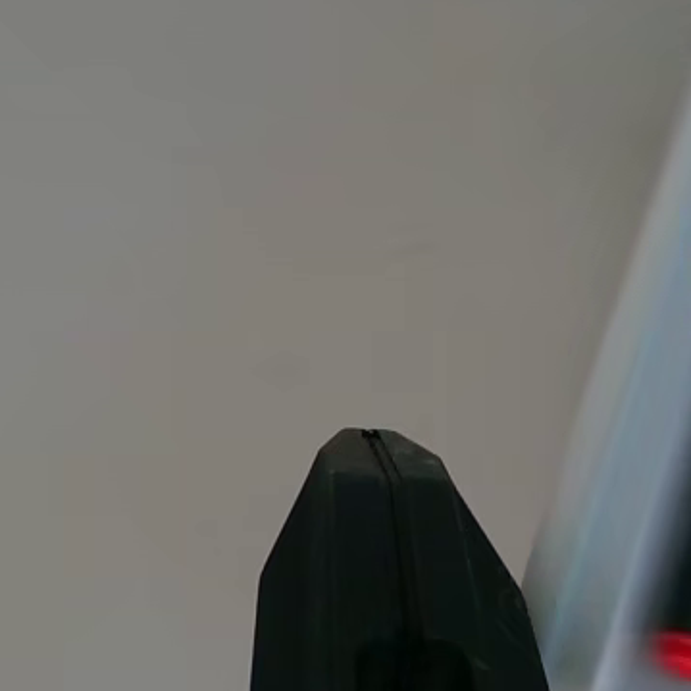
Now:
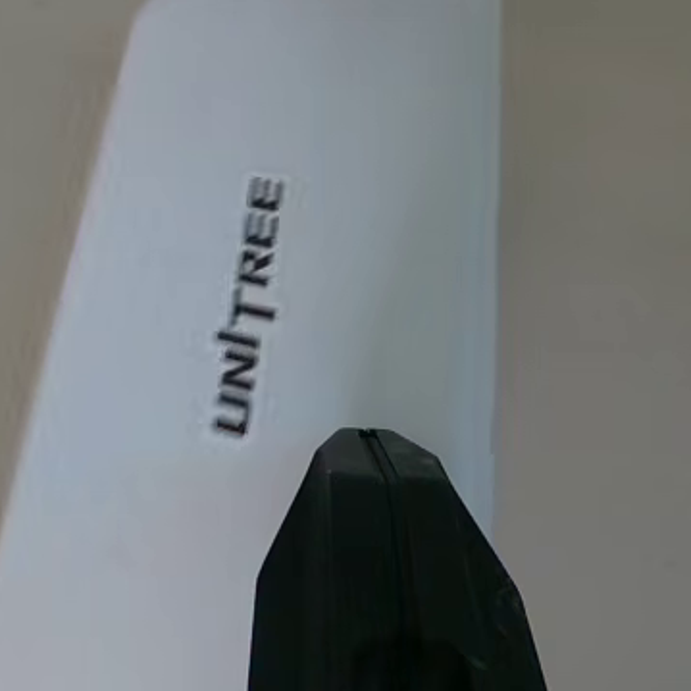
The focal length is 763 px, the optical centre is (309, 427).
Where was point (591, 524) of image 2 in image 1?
out of view
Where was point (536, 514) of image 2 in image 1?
out of view
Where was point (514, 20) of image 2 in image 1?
out of view
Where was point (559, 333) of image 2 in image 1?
out of view
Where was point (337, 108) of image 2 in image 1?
out of view
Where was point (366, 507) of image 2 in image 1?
on the gripper
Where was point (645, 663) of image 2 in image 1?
out of view
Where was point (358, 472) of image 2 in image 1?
on the gripper
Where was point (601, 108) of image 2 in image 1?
out of view
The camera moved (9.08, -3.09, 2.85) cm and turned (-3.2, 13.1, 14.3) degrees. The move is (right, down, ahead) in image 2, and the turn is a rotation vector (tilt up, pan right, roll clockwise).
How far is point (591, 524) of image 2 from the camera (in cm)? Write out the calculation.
Match in image 1: out of view, so can't triangulate
Estimated depth ≈ 17.6 cm
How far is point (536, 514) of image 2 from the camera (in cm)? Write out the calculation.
Match in image 1: out of view, so can't triangulate
Estimated depth ≈ 17.7 cm
